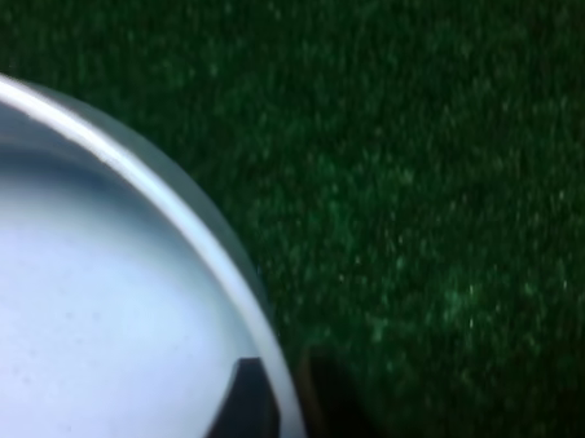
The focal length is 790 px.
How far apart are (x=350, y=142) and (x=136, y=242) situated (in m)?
0.043

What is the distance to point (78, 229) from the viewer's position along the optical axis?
0.452 feet

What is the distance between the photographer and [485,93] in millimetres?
145

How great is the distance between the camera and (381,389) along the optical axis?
152 mm

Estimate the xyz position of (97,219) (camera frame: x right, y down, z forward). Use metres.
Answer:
(-0.034, 0.000, 0.138)

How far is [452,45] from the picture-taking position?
0.143m

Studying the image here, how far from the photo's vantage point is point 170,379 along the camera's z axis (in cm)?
14.0

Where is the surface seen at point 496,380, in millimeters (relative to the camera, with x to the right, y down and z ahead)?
(39, 31, 153)

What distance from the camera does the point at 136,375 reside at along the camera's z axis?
0.140 metres

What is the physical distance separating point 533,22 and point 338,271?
5.7 cm

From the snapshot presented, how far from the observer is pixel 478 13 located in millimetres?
143

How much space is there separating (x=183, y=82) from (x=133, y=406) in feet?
0.194

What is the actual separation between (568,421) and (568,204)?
1.65 inches

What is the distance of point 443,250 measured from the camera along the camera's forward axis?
0.149 m

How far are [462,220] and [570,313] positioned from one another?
0.027 meters

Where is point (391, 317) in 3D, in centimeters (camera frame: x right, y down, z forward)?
(1.9, 1.9, 15.0)

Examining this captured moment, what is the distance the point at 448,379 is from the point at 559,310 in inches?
0.96

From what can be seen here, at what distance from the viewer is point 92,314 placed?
139 millimetres
